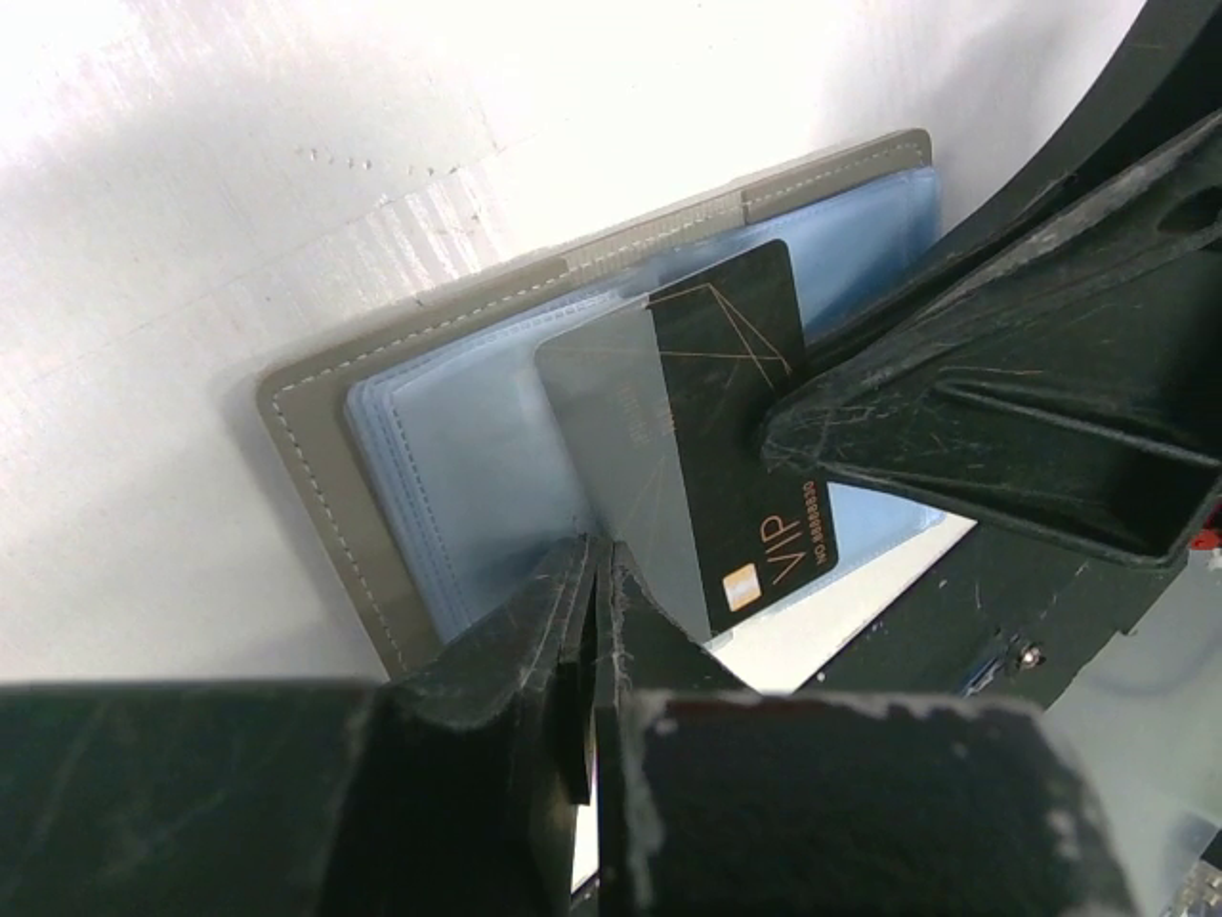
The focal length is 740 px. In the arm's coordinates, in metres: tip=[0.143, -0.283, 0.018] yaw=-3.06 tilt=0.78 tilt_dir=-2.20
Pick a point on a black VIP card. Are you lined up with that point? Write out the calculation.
Black VIP card: at (663, 386)
Going straight down, the gripper lands at: (568, 524)
Gap right in the image: about 0.015 m
Gap up in the image: about 0.031 m
Image right, in the arm's axes = (cos(yaw), sin(yaw)) = (cos(-3.06), sin(-3.06)) = (-0.997, -0.082)
Image up, in the arm's axes = (-sin(yaw), cos(yaw)) = (0.082, -0.997)
Move = gap right * image right + gap up * image up = 0.015 * (-0.997, -0.082) + 0.031 * (0.082, -0.997) = (-0.012, -0.032) m
Target = tip + move = (0.143, -0.283) + (-0.012, -0.032) = (0.131, -0.315) m
Distance to move = sqrt((-0.012)^2 + (-0.032)^2) = 0.034 m
Lined up (within 0.02 m)? 0.034 >= 0.02, so no
